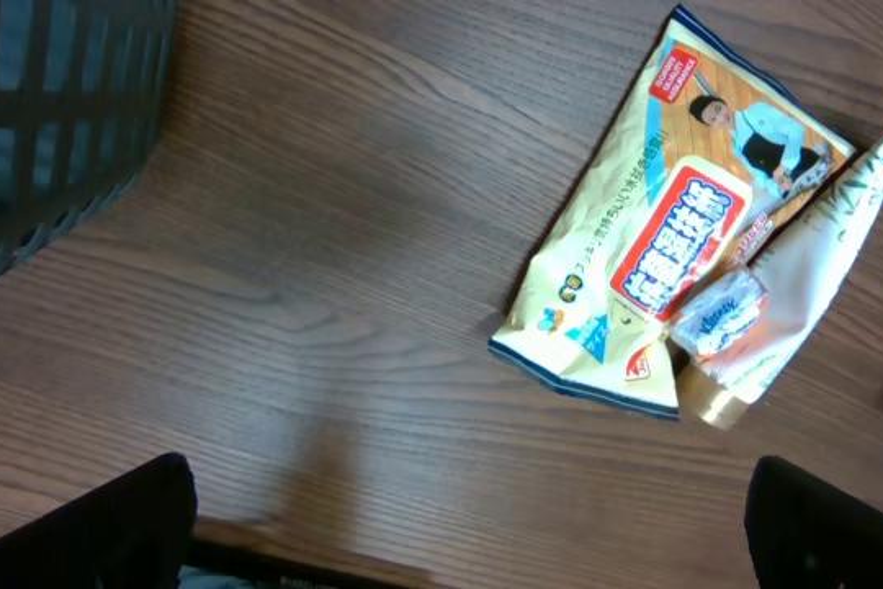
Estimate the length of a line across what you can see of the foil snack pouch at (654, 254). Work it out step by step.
Physical size ≈ 23.4 cm
Endpoints: (568, 393), (767, 75)
Size in the image = √((767 - 568)² + (393 - 75)²) = 375 px
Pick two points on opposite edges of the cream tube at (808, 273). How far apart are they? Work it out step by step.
Physical size ≈ 5.0 cm
Endpoints: (768, 246), (836, 291)
Size in the image = √((836 - 768)² + (291 - 246)²) = 82 px
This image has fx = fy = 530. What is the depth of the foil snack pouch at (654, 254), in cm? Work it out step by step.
Depth = focal length · physical size / size in the image = 530 · 23.4 / 375 = 33.1 cm
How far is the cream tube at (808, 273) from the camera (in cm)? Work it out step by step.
Depth = focal length · physical size / size in the image = 530 · 5.0 / 82 = 32.3 cm
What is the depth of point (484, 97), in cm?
31.2
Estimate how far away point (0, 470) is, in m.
0.35
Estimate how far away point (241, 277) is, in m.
0.33
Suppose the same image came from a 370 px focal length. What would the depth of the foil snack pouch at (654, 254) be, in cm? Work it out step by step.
Depth = focal length · physical size / size in the image = 370 · 23.4 / 375 = 23.1 cm
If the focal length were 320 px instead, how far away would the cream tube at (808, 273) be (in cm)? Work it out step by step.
Depth = focal length · physical size / size in the image = 320 · 5.0 / 82 = 19.5 cm
